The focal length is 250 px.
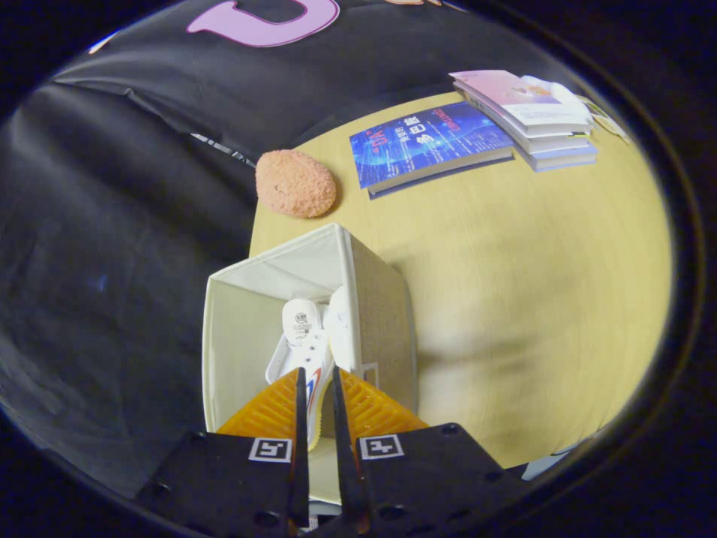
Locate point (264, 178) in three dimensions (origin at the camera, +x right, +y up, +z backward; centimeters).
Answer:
(-16.3, 19.1, -39.3)

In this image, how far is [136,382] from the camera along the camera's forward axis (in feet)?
1.042

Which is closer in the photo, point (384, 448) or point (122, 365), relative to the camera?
point (384, 448)

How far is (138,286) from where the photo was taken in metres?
0.392

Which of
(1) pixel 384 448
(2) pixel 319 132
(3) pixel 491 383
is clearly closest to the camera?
(1) pixel 384 448

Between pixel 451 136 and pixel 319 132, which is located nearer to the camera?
pixel 451 136

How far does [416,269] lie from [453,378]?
165mm

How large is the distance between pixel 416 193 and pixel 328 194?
0.154 meters

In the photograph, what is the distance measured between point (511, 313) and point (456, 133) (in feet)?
1.015

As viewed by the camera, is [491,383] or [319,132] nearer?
[491,383]

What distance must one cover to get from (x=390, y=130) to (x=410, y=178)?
0.135 m

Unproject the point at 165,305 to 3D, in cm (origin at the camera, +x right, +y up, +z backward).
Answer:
(-44.9, -9.7, -44.2)

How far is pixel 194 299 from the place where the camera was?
511mm

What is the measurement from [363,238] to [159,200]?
529mm

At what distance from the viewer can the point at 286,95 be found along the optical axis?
0.452 m

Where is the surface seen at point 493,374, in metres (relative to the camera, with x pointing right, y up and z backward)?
(0.163, -0.134, -0.231)

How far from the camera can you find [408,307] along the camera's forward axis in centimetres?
29.9

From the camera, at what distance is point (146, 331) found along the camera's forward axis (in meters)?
0.385

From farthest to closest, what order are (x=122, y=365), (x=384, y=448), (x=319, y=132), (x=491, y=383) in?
(x=319, y=132) > (x=122, y=365) > (x=491, y=383) > (x=384, y=448)

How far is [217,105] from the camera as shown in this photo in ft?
1.384

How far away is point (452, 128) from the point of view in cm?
31.8

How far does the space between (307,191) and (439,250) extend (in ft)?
0.806

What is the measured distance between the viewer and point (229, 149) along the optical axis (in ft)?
1.886
